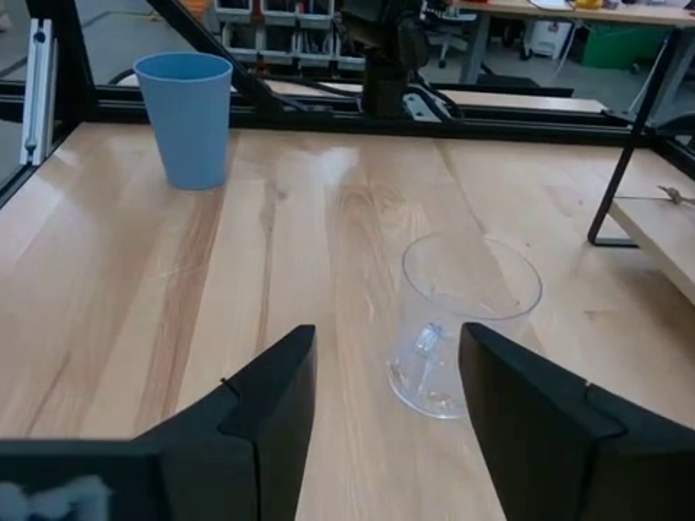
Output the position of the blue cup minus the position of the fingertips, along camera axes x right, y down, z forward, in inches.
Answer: (-5.3, -4.8, 11.9)
